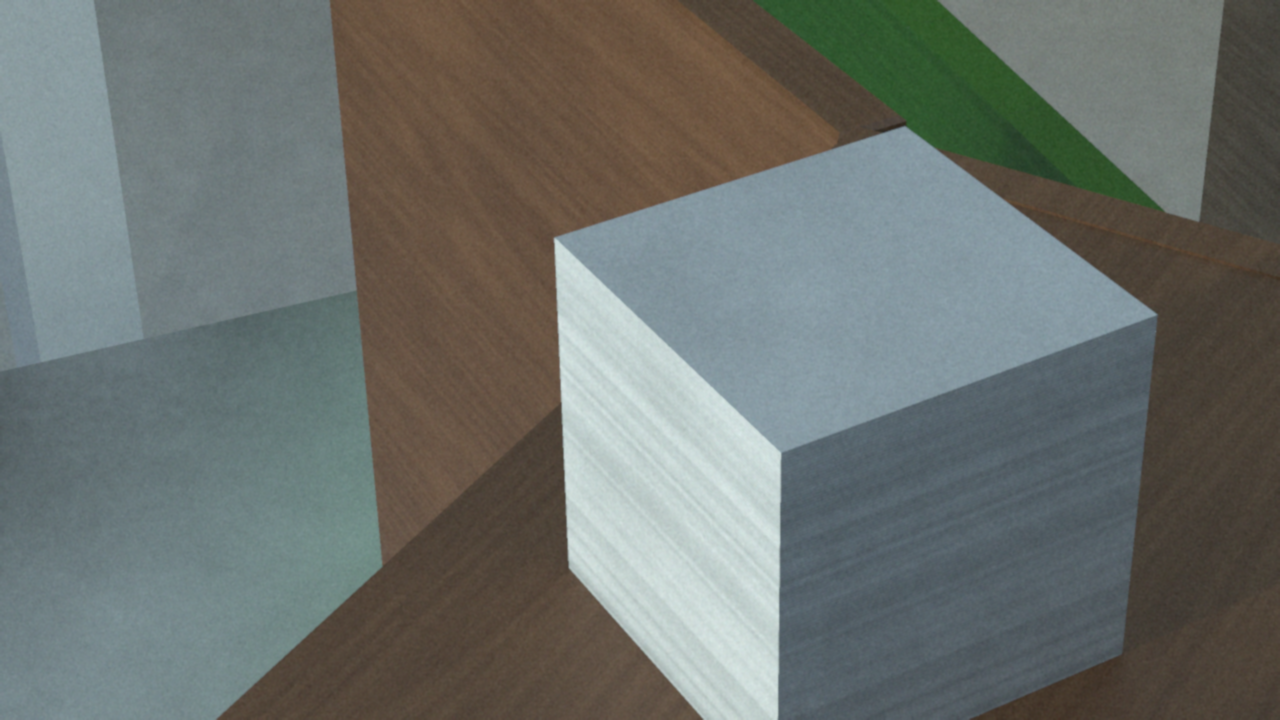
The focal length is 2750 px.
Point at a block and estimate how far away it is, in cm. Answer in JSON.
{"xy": [851, 439], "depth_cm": 31.1}
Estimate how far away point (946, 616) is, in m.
0.335
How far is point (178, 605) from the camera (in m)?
1.119
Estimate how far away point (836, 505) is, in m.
0.315
